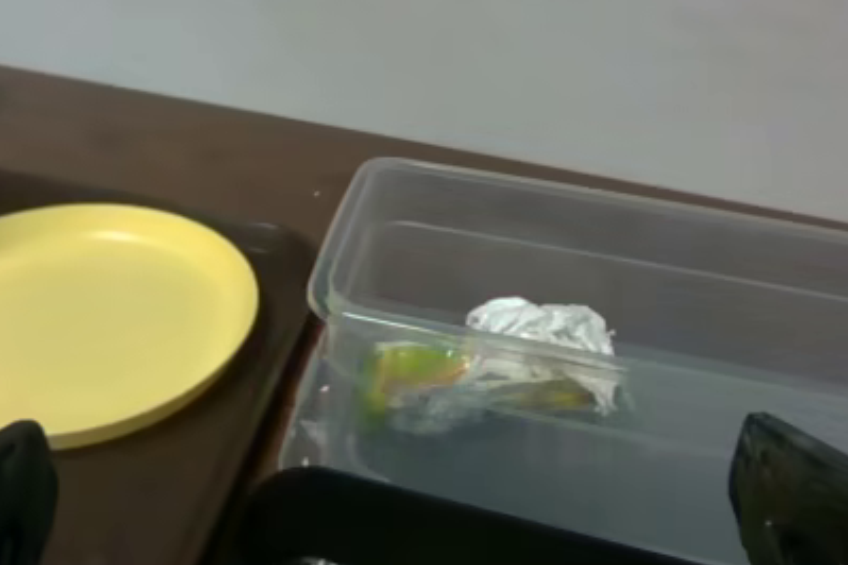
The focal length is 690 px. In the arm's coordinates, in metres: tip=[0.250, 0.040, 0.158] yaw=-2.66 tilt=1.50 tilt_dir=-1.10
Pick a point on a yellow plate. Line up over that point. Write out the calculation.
Yellow plate: pixel (66, 317)
Going straight down, the gripper lands: below the image
Gap right in the image ≈ -0.151 m
Gap up in the image ≈ 0.227 m
Image right, in the arm's axes = (cos(yaw), sin(yaw)) = (cos(-2.66), sin(-2.66)) = (-0.886, -0.463)
Image up, in the arm's axes = (-sin(yaw), cos(yaw)) = (0.463, -0.886)
Move = gap right · image right + gap up · image up = -0.151 · (-0.886, -0.463) + 0.227 · (0.463, -0.886) = (0.239, -0.131) m
Target = tip + move = (0.250, 0.040) + (0.239, -0.131) = (0.489, -0.091) m
Distance to move = √(0.239² + (-0.131)²) = 0.273 m
Already lined up (within 0.02 m)? 0.273 ≥ 0.02, so no
